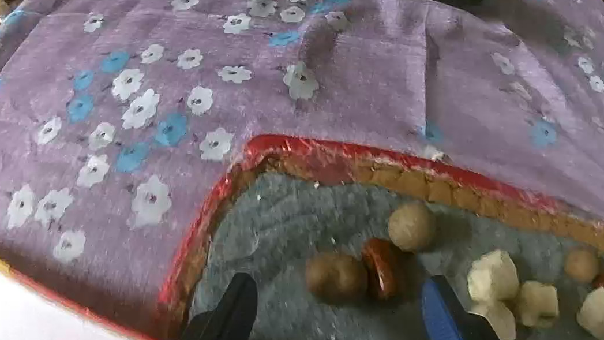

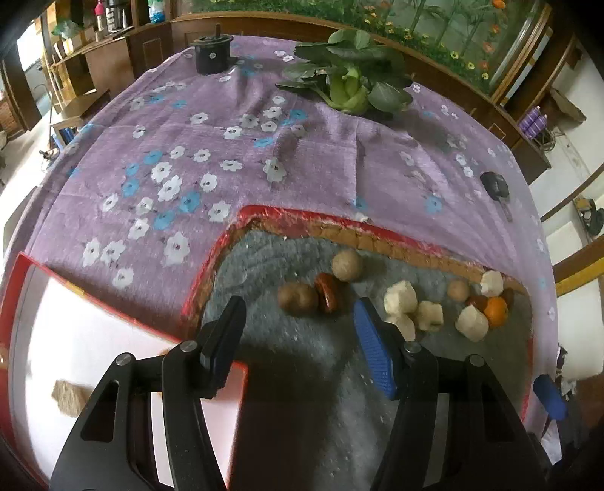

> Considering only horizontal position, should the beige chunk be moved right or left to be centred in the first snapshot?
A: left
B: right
A
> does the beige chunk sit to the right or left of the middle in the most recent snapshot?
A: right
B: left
A
